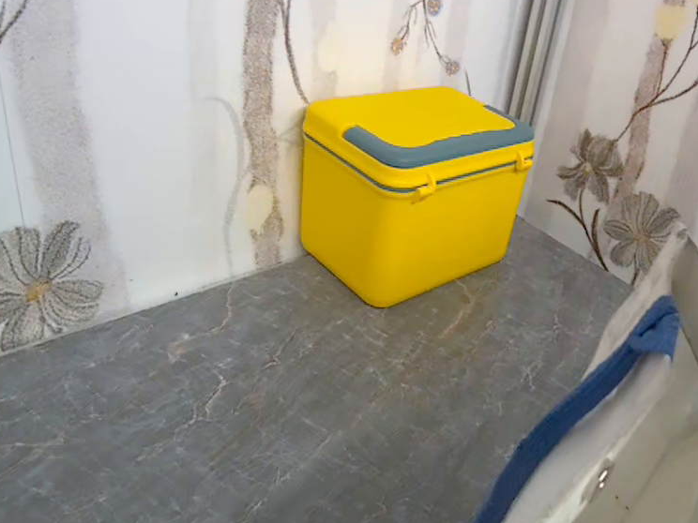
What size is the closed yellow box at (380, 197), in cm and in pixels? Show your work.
Physical span ≈ 21.4 cm
Edges: (300, 197), (521, 197)
Span in pixels = 521 - 300 = 221 px
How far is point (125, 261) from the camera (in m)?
0.515
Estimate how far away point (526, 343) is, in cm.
55.7
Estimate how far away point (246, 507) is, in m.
0.380
